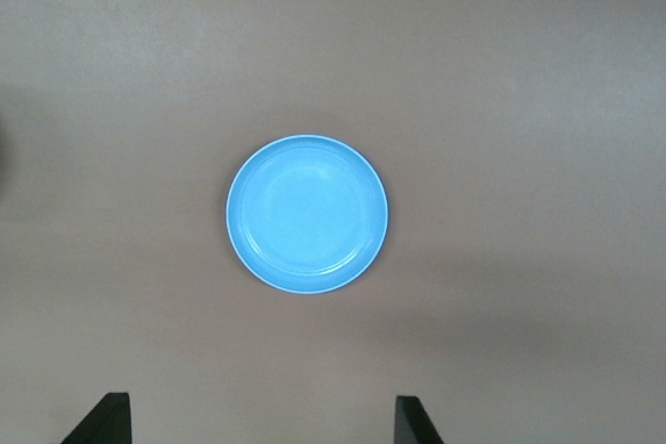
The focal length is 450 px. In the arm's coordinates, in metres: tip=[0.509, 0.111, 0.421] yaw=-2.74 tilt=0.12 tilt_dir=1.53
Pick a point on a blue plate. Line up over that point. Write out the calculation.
Blue plate: at (308, 199)
Going straight down, the gripper lands at: (301, 214)
Gap right in the picture: about 0.008 m
Gap up in the picture: about 0.019 m
Picture right, in the arm's axes = (cos(yaw), sin(yaw)) = (cos(-2.74), sin(-2.74)) = (-0.920, -0.391)
Picture up, in the arm's axes = (-sin(yaw), cos(yaw)) = (0.391, -0.920)
Move = gap right * picture right + gap up * picture up = 0.008 * (-0.920, -0.391) + 0.019 * (0.391, -0.920) = (0.000, -0.021) m
New position = tip + move = (0.509, 0.111) + (0.000, -0.021) = (0.509, 0.090) m
Distance to move = sqrt(0.000^2 + (-0.021)^2) = 0.021 m
Lined up already (within 0.02 m)? 0.021 >= 0.02, so no
